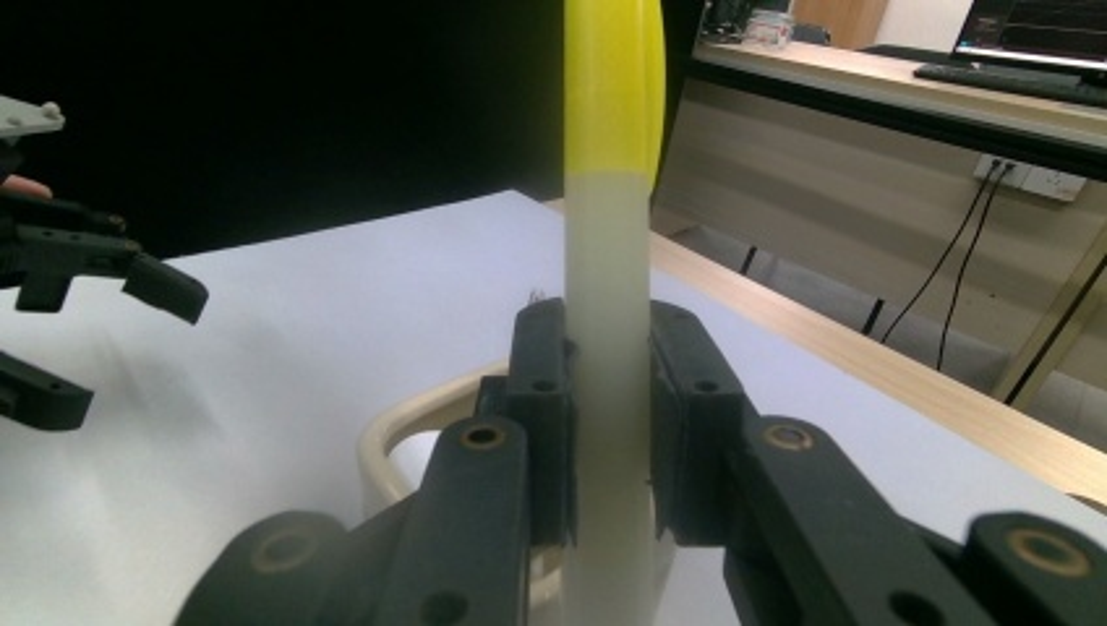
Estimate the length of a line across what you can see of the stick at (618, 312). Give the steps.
Physical span: about 1.3 cm
Opposite edges: (566, 312), (650, 313)
Span in pixels = sqrt((650 - 566)^2 + (313 - 312)^2) = 84 px
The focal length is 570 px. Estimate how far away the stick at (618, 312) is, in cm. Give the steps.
Depth = focal length * physical span / span in pixels = 570 * 1.3 / 84 = 8.8 cm
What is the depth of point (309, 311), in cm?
40.9
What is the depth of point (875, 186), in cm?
137.5
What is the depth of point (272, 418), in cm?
31.6
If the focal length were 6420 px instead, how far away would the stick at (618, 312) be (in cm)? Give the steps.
Depth = focal length * physical span / span in pixels = 6420 * 1.3 / 84 = 99.4 cm
